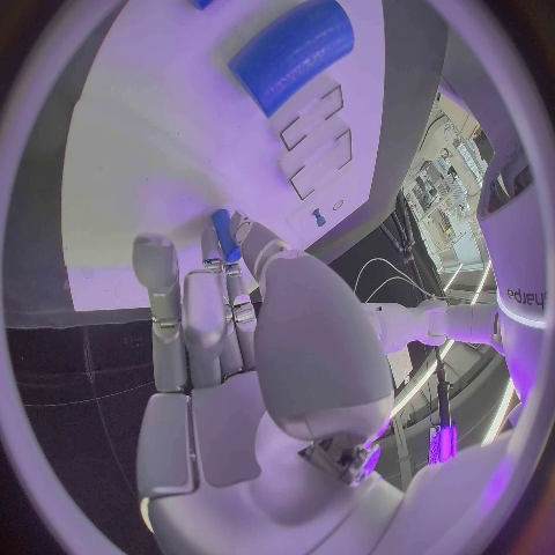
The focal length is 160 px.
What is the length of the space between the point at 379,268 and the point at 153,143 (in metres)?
0.83

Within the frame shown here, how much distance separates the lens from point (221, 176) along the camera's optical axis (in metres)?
0.11

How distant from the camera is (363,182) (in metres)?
0.22

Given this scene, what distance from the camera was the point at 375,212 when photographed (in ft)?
1.31

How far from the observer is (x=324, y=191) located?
189 mm

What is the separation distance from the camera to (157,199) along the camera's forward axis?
0.293 feet

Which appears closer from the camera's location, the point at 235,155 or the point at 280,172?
the point at 235,155

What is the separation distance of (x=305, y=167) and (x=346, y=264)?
2.201 ft

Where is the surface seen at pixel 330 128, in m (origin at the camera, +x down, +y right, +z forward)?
(-0.096, 0.047, 0.100)

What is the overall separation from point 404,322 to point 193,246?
0.47 meters

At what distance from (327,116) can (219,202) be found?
0.351 feet

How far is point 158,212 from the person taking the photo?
9.7 centimetres

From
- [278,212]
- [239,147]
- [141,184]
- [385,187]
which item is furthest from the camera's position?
[385,187]

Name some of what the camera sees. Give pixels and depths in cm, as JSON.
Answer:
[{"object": "small blue peg", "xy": [226, 235], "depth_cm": 12.5}]

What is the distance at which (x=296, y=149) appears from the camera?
0.355 ft

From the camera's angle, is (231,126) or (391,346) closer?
(231,126)

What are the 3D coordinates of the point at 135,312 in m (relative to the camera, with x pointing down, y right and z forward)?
(0.048, -0.229, 0.201)

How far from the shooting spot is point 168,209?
10.2 centimetres
